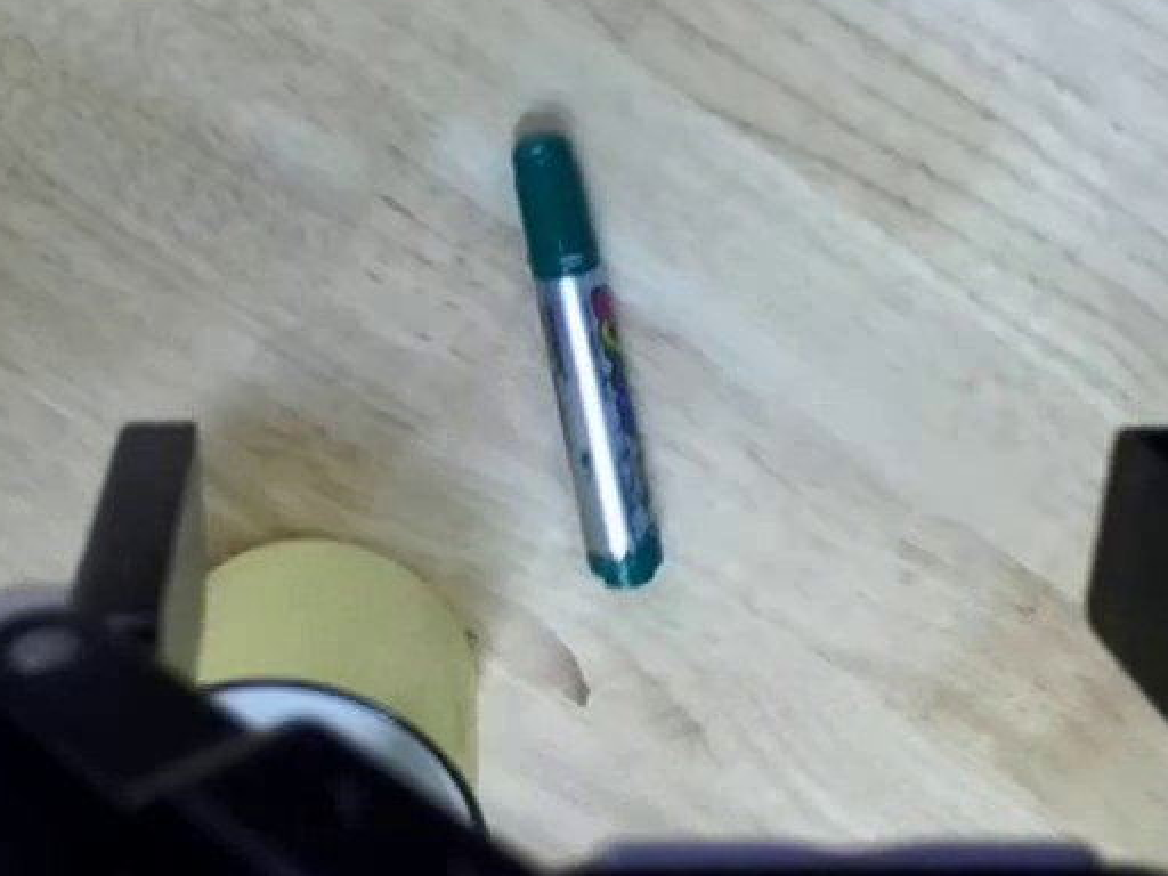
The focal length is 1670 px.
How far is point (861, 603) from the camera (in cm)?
44.0
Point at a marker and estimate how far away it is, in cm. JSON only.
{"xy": [596, 357], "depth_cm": 40.9}
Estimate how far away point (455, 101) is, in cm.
41.0
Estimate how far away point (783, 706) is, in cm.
45.2
